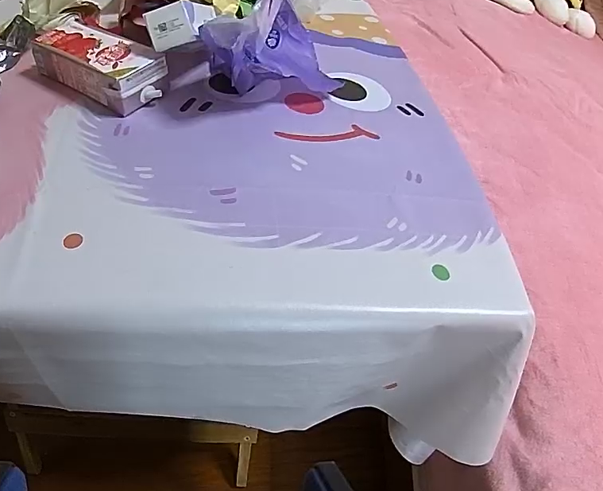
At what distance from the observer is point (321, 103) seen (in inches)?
15.81

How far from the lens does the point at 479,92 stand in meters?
0.76

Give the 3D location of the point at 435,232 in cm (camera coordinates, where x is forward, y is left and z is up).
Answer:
(31.5, -8.9, 1.1)

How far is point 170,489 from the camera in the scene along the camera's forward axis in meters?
0.74

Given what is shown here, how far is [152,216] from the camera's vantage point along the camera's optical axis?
28.8 centimetres

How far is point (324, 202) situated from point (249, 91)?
0.428 feet

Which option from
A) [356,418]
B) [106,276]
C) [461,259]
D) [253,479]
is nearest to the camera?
[106,276]

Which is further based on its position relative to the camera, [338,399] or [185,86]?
[185,86]

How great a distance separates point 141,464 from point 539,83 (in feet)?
3.46

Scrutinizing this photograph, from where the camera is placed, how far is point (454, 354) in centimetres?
29.2

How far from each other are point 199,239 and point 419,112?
0.816 ft

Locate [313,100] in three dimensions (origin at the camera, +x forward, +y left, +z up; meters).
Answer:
(0.402, -0.015, 0.121)

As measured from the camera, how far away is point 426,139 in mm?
391

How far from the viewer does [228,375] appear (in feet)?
0.92

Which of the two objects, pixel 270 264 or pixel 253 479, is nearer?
pixel 270 264

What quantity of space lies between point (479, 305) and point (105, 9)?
48.2 centimetres

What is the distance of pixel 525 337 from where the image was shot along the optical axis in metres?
0.29

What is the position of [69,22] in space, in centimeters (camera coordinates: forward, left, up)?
(40.3, 20.4, 22.6)

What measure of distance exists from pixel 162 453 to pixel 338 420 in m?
0.34

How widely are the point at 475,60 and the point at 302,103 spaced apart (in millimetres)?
620

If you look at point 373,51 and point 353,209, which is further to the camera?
point 373,51

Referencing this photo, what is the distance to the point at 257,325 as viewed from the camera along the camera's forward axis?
9.88 inches

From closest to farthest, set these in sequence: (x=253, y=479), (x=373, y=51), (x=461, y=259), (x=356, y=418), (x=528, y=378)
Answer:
(x=461, y=259), (x=528, y=378), (x=373, y=51), (x=253, y=479), (x=356, y=418)
